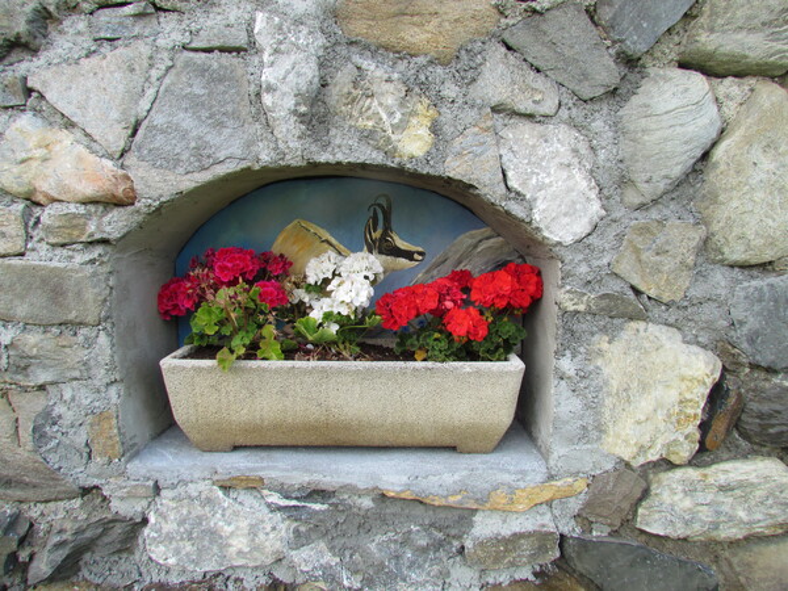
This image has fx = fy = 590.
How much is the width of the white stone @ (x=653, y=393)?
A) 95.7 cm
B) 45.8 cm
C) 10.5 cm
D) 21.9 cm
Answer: D
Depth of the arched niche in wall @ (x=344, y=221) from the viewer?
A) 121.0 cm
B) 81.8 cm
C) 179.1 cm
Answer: A
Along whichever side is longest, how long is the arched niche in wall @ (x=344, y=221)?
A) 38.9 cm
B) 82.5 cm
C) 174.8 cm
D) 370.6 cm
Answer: B
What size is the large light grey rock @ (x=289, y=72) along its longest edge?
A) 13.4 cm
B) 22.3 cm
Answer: B
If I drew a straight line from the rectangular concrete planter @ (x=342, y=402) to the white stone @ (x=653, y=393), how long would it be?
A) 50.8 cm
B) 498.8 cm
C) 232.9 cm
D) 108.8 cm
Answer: A
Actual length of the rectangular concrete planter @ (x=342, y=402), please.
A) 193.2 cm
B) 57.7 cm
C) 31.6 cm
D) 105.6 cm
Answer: B
